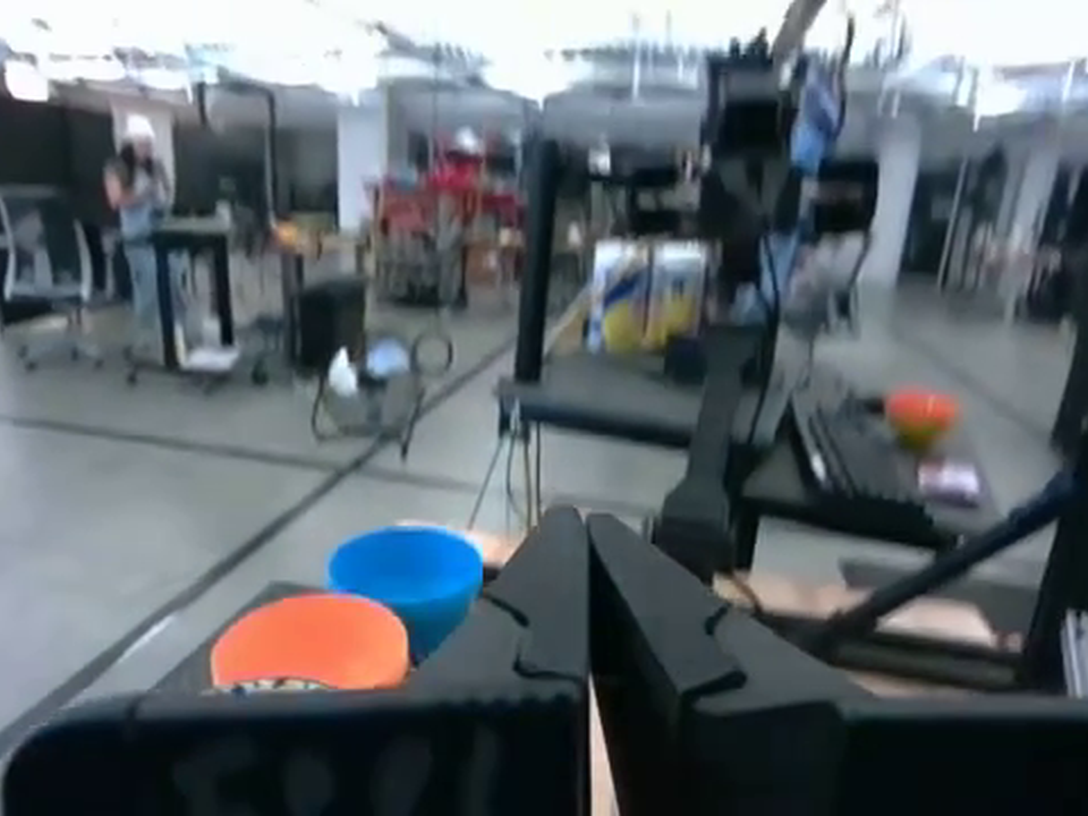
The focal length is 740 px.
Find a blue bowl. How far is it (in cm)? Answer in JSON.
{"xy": [411, 567], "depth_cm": 59.2}
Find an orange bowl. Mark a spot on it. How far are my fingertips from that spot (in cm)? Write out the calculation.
Where the fingertips would meet: at (593, 543), depth ~ 11.0 cm
Orange bowl: at (923, 411), depth ~ 143.1 cm
Ahead = object depth - fingertip depth = 143.1 - 11.0 = 132.1 cm
Right of the fingertips ~ 77.1 cm
Down from the fingertips ~ -2.6 cm
Distance = sqrt(ahead**2 + right**2 + down**2) = sqrt(132.1**2 + 77.1**2 + (-2.6)**2) = 153.0 cm
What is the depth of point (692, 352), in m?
1.511
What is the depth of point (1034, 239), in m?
4.514
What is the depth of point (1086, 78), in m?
4.204
